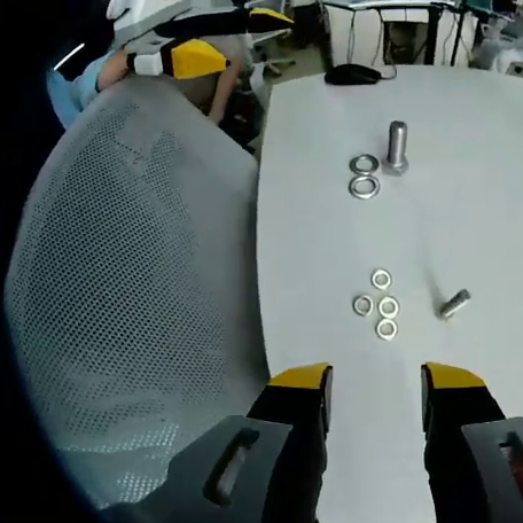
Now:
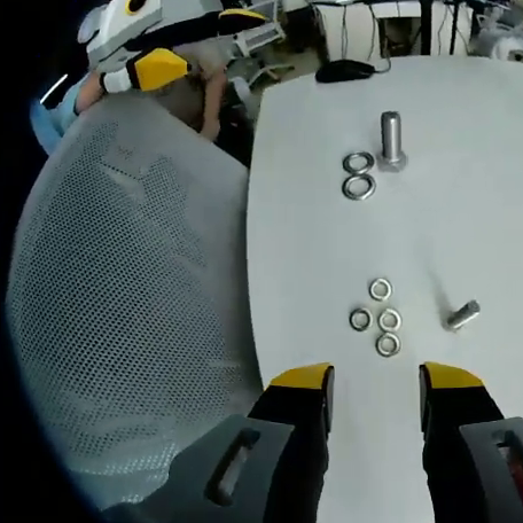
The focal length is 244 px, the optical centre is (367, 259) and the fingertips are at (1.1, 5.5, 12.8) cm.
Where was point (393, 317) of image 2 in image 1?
[392, 304]
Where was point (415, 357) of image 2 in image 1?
[411, 342]
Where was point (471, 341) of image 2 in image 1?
[462, 329]
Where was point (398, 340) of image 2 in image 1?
[396, 326]
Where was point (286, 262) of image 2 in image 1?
[294, 252]
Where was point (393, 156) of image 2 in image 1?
[397, 161]
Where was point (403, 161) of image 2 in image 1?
[405, 165]
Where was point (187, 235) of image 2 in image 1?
[195, 220]
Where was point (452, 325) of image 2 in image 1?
[444, 313]
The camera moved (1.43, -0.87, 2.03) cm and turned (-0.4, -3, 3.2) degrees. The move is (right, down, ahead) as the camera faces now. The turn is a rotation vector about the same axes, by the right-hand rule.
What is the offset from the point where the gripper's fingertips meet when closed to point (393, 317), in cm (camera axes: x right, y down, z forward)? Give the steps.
Same point in image 1: (392, 304)
Lens distortion: small
Corrected for the turn = (392, 304) rotated by (0.4, 3, -3.2) degrees = (407, 301)
Shift in y = 301 - 317 = -16 px
Pixels from centre = 301 - 259 = 42 px
Depth = (focal length * move down - pixels from centre * move ahead) / shift = (244 * (-0.87) - 42 * 2.03) / (-16) = (-212.28 - 85.26) / (-16) = -297.54 / (-16) = 18.6 cm
Right of the camera = (x - centre x) * depth / focal length = (393 - 367) * 18.6 / 244 = 2.0 cm
Down from the camera = (y - centre y) * depth / focal length = (317 - 259) * 18.6 / 244 = 4.4 cm
From the fingertips = (right, down, depth) - fingertips = (2.0, 4.4, 18.6) - (1.1, 5.5, 12.8) = (0.9, -1.1, 5.8) cm
Between the fingers? no
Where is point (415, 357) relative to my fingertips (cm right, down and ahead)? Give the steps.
Same point in image 1: (411, 342)
Lens distortion: too large to triangulate
Estimated depth: about 17.7 cm
Right of the camera: about 3.8 cm
Down from the camera: about 7.7 cm
From the fingertips = (right, down, depth) - fingertips = (3.8, 7.7, 17.7) - (1.1, 5.5, 12.8) = (2.7, 2.2, 4.9) cm
Between the fingers? no
